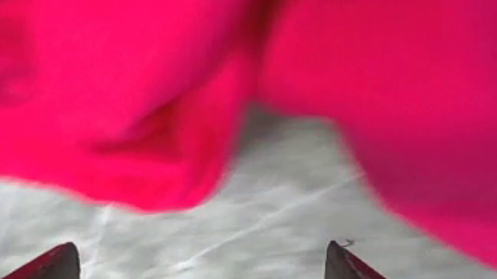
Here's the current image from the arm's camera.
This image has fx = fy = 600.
Robot self-check: advance 4.7 inches in gripper direction; still short of the crimson cloth located at [60, 3]? Yes or no?
Answer:
No
If I wanted my jaws lined up with the crimson cloth located at [60, 3], how far would I slide sideways (inches)? Number only. Count right as positive.
Answer:
-1.7
